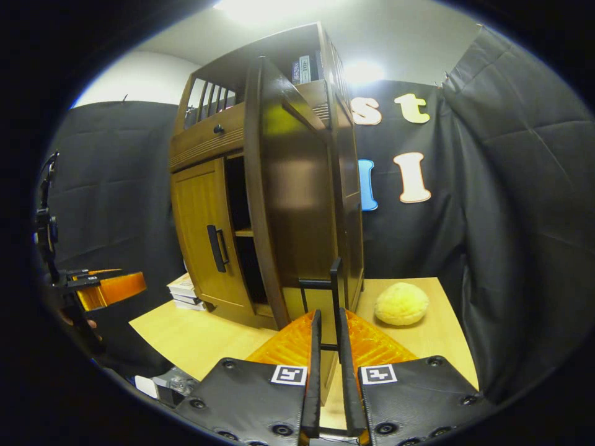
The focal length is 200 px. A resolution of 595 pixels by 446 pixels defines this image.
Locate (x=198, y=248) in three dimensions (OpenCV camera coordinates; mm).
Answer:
(-313, 87, 562)

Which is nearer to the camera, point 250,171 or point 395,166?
point 250,171

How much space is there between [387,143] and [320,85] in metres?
0.730

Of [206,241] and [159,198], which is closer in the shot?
[206,241]

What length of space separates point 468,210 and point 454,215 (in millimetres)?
88

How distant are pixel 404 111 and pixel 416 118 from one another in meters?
0.079

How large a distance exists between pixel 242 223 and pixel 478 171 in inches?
40.01

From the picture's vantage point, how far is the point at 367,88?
34.23 inches

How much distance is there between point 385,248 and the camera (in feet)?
3.152

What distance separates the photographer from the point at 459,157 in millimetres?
688

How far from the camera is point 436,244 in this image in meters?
0.828

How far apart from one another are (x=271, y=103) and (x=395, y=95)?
119.8 centimetres

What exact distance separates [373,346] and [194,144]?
62.7cm

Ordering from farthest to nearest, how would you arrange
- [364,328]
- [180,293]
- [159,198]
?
1. [159,198]
2. [180,293]
3. [364,328]

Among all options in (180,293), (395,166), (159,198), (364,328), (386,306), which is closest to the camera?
(364,328)

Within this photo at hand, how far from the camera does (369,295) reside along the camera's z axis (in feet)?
2.262

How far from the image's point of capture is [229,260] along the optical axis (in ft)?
1.674

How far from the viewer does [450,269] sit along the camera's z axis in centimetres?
76.1

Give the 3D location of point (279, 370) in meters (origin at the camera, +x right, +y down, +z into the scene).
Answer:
(-0.011, 0.069, 0.061)

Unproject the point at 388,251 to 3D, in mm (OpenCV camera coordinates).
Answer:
(480, 174, 956)

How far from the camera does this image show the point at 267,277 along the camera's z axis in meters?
0.123

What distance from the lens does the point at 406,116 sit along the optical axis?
2.740 feet
